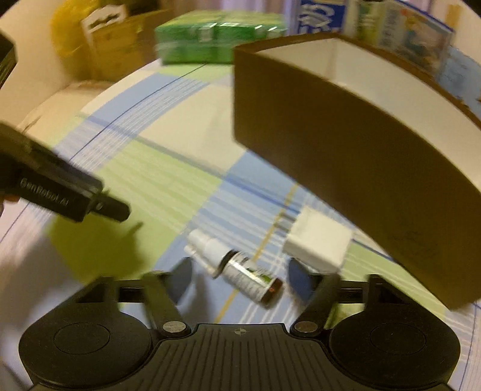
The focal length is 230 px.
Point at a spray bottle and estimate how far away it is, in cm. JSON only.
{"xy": [240, 270], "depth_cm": 15.9}
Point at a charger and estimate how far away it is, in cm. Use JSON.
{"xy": [318, 244], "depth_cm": 16.9}
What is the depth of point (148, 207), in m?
0.21
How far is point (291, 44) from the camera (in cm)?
21.9
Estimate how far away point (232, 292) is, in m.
0.17
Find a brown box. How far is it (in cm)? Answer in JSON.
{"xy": [345, 150], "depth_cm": 16.2}
